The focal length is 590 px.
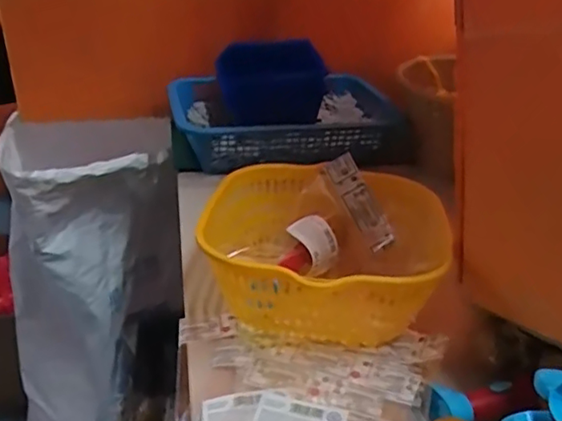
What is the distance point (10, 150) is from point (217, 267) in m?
0.49

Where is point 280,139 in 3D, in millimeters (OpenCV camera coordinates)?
(-1, -82, 684)

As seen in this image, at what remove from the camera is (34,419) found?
1.07 metres

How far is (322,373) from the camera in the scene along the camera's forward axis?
42.6cm

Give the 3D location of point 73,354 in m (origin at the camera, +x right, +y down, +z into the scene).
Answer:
(-0.349, 0.243, 0.993)

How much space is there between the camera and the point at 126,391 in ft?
2.66

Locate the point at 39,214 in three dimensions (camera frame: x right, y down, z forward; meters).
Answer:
(-0.307, 0.006, 0.753)

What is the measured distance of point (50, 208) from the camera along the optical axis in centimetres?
76.3

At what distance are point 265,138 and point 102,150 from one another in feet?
0.92

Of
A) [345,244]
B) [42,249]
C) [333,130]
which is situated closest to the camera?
[345,244]

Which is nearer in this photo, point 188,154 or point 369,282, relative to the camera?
point 369,282

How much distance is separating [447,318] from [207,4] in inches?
22.48

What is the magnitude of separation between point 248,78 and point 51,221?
318mm

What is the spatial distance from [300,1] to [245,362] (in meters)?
0.67

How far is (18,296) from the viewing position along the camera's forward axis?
0.98 m

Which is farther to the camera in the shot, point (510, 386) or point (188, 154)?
point (188, 154)

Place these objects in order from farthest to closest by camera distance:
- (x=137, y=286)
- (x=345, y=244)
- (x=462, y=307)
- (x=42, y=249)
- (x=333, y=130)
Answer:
(x=137, y=286)
(x=42, y=249)
(x=333, y=130)
(x=345, y=244)
(x=462, y=307)

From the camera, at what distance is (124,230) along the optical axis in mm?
918

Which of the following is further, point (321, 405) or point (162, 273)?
point (162, 273)

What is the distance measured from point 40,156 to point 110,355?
0.34 m

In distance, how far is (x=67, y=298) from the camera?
3.087 ft

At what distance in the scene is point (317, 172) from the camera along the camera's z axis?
569 mm

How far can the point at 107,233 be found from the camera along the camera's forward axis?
890mm
